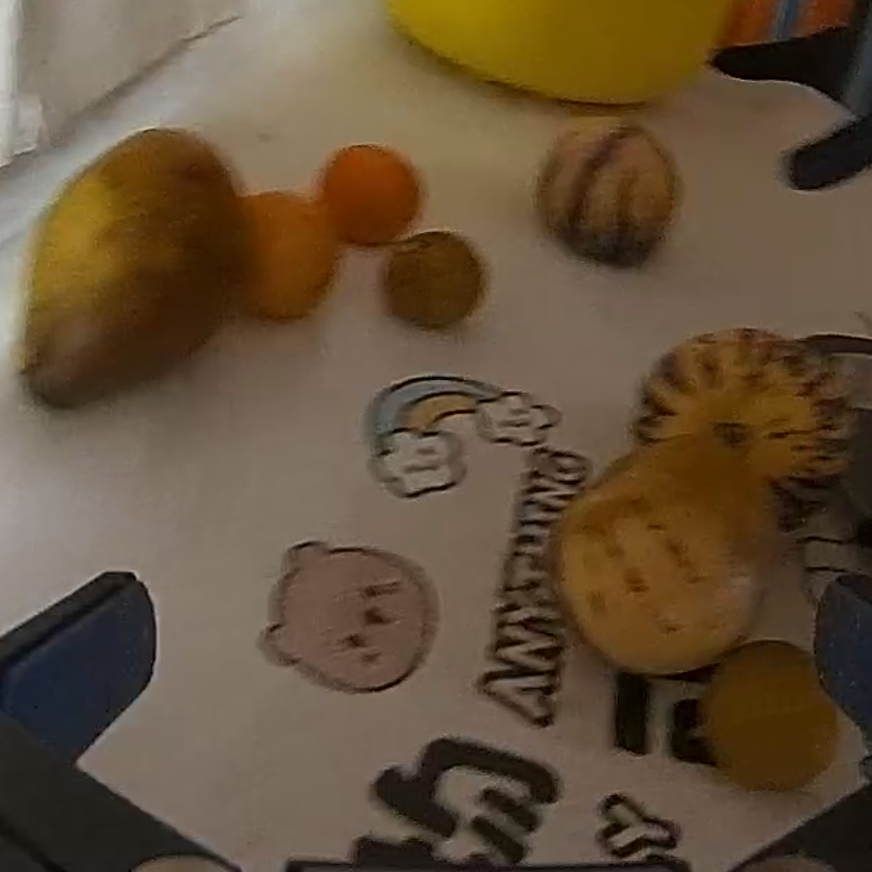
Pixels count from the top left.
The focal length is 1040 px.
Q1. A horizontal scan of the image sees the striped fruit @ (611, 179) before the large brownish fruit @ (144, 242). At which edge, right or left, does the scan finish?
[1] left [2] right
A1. [1] left

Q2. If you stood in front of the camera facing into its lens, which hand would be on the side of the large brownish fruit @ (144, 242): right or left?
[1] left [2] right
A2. [2] right

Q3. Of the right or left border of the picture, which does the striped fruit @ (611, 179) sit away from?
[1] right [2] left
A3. [2] left

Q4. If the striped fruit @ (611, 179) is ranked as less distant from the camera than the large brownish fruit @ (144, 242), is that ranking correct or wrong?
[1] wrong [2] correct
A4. [1] wrong

